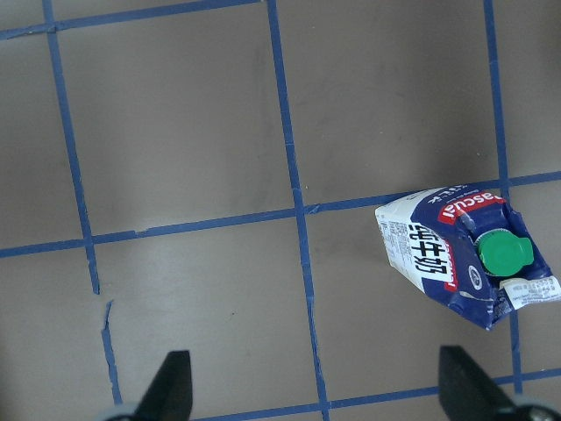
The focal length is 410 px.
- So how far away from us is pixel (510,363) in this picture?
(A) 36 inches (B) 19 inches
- B
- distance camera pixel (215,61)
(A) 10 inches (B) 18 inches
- B
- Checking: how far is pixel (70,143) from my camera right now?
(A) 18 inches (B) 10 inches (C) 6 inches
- A
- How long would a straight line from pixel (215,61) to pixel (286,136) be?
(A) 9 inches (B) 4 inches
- B
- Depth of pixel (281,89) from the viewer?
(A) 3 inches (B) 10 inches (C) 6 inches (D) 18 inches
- D
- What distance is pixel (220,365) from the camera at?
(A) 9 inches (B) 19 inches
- B
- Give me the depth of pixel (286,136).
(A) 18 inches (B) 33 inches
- A
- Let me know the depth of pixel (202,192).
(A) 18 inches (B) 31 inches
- A
